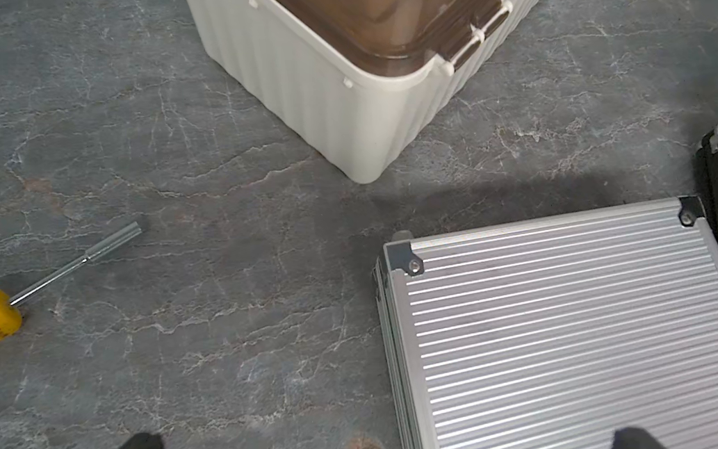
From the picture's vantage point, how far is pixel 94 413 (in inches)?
10.70

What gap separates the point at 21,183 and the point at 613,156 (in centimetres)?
42.5

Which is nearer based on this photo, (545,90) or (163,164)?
(163,164)

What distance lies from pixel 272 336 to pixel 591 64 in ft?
1.116

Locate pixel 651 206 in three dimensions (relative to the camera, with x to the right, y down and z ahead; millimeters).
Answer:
(180, -11, 276)

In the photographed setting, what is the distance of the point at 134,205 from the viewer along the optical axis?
314mm

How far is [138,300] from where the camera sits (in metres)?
0.294

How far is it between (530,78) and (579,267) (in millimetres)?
187

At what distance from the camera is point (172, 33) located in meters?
0.365

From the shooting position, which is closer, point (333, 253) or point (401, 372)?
point (401, 372)

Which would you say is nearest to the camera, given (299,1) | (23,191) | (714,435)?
(299,1)

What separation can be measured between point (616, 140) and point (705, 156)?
0.070 metres

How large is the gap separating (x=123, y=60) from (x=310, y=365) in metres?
0.250

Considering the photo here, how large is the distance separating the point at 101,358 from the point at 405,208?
20.4cm

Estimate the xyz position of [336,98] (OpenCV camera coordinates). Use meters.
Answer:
(-0.011, -0.064, 0.246)

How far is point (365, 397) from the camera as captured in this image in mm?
285

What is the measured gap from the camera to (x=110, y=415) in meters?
0.272

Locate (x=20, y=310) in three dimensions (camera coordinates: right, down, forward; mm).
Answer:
(-195, 45, 287)

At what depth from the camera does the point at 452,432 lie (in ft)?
0.731

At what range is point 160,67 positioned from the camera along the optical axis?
353 millimetres

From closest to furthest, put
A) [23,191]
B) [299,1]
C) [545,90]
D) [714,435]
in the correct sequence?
[299,1] < [714,435] < [23,191] < [545,90]

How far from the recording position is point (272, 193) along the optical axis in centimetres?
32.5

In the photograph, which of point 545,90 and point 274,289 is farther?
point 545,90
